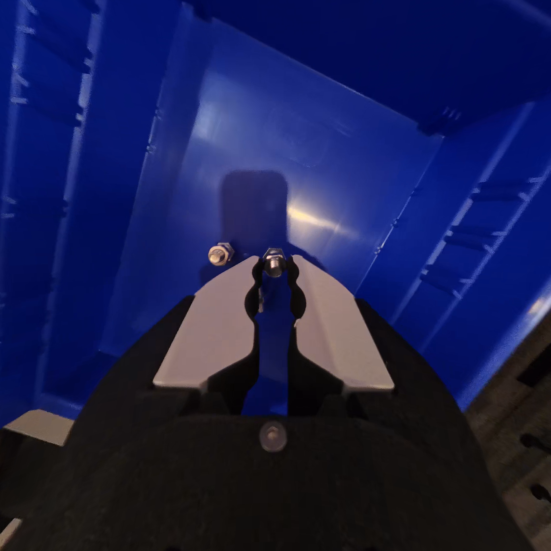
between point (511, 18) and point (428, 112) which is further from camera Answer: Point (428, 112).
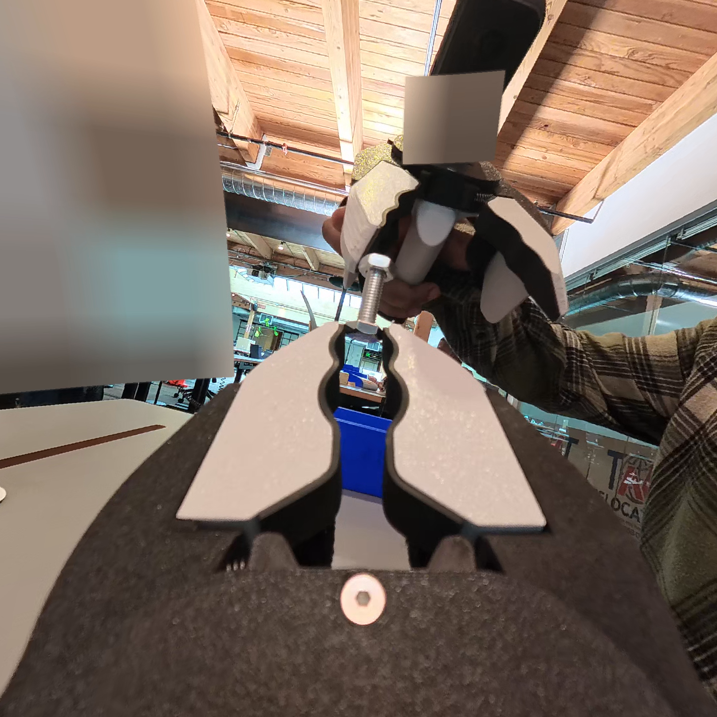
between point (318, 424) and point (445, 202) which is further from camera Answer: Point (445, 202).
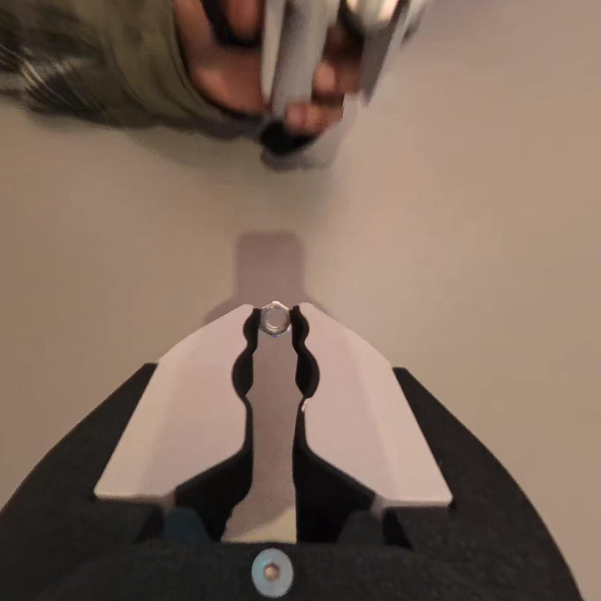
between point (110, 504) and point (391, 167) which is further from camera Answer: Point (391, 167).
